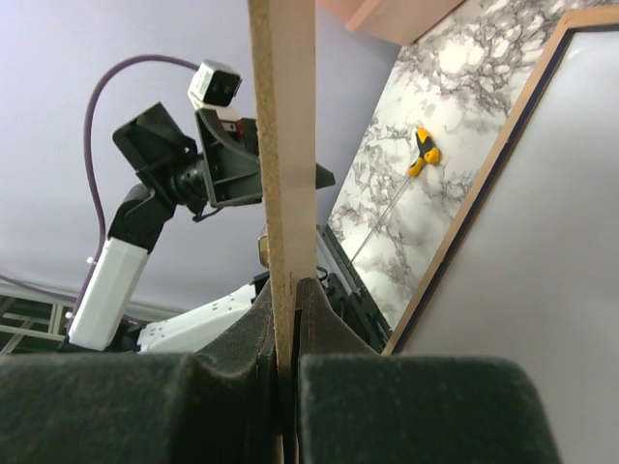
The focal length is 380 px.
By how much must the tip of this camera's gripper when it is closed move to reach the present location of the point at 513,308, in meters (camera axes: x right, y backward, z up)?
(0.183, -0.183, -0.046)

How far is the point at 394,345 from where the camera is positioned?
1.475 ft

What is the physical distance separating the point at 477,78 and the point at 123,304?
0.55m

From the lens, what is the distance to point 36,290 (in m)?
0.80

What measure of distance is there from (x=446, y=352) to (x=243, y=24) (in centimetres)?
64.2

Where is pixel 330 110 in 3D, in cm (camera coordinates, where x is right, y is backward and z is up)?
(3.7, -77.9, 25.4)

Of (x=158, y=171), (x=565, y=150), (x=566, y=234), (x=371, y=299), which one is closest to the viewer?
(x=566, y=234)

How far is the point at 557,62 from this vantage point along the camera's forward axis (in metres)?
0.35

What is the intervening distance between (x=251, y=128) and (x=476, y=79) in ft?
0.93

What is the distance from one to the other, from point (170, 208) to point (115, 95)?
36.2cm

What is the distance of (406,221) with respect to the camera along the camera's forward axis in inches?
20.85

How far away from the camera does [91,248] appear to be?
0.80m

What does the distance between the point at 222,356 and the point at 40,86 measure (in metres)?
0.80

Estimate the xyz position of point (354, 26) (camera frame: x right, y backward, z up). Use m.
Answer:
(0.069, -0.618, 0.340)

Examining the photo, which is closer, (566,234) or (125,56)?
(566,234)

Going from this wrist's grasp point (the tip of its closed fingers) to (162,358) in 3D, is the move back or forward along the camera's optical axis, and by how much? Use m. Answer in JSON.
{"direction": "back", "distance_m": 0.116}

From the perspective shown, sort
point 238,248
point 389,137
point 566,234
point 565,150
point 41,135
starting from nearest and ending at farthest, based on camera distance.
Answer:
point 566,234, point 565,150, point 389,137, point 41,135, point 238,248

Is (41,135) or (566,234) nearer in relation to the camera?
(566,234)

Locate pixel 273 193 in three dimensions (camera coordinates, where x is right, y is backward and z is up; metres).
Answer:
(-0.008, -0.077, 0.008)

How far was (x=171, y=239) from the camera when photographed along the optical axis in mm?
830

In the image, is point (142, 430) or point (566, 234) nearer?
point (142, 430)

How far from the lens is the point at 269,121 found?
70 millimetres

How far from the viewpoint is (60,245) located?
2.563ft

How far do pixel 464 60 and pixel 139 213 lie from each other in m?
0.46

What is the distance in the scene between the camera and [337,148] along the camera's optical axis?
81.3cm

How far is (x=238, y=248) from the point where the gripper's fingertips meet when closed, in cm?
73.8

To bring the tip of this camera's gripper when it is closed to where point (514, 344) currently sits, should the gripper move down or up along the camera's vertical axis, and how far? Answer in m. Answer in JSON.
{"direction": "down", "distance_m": 0.075}
